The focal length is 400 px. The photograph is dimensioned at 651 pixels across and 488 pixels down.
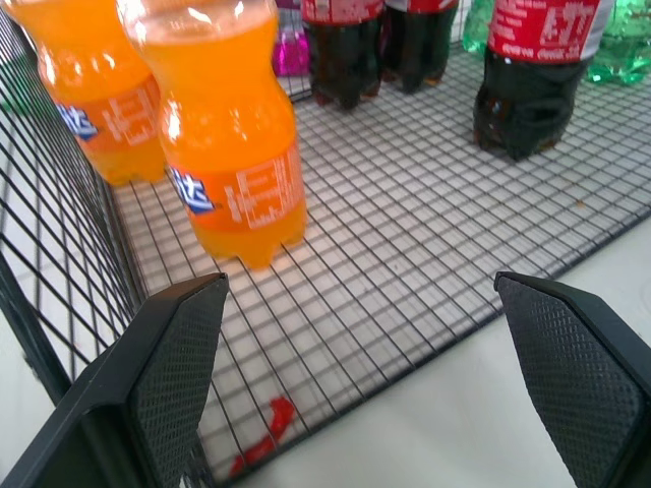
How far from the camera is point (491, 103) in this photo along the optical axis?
256mm

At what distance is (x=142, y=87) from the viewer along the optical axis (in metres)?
0.236

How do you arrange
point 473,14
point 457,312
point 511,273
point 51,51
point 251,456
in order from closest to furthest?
point 511,273 < point 251,456 < point 457,312 < point 51,51 < point 473,14

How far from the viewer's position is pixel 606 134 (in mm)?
284

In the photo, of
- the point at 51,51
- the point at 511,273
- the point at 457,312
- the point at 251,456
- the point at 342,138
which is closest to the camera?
the point at 511,273

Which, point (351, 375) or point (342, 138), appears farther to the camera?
point (342, 138)

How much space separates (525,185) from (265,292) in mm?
173

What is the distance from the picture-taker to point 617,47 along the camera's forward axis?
0.315 metres

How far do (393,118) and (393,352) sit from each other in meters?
0.210

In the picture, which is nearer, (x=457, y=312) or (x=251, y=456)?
(x=251, y=456)

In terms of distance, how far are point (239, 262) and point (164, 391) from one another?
0.158 m

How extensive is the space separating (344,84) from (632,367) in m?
0.294

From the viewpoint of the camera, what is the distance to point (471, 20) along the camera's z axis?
375 millimetres

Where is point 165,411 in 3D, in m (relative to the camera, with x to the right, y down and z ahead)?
(-0.026, 0.028, 0.067)

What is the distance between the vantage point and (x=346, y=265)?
0.216 m

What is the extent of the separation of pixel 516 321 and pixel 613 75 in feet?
1.132

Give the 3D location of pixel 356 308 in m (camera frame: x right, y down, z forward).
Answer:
(0.016, 0.030, 0.196)

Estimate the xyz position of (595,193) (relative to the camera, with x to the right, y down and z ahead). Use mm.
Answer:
(165, -32, 241)

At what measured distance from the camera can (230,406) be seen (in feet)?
0.543

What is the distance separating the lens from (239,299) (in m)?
0.206

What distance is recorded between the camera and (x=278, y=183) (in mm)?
185

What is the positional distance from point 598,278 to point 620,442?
16.0 cm

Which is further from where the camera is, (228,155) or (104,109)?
(104,109)
